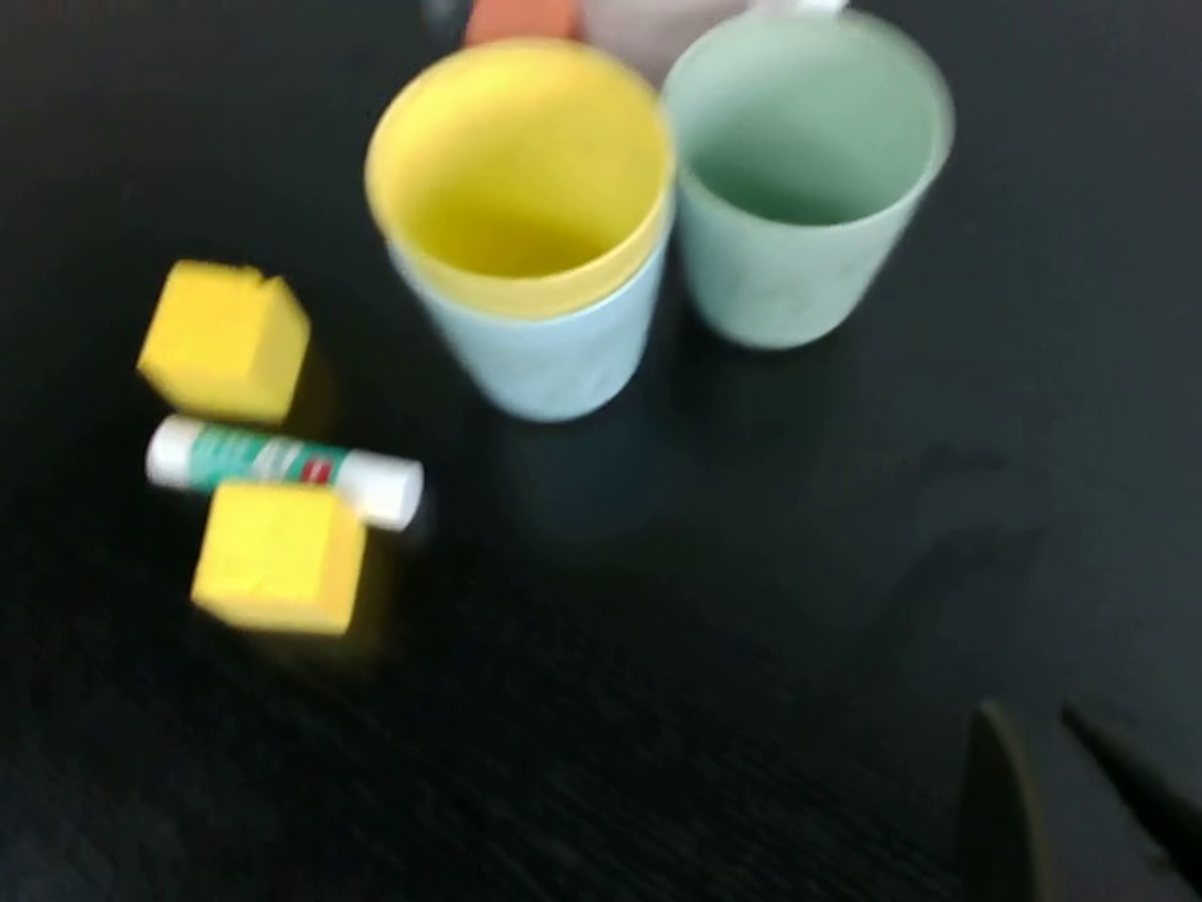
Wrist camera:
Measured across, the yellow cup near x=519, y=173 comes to 0.081 metres.
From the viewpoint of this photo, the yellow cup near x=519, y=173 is 0.343 metres away.
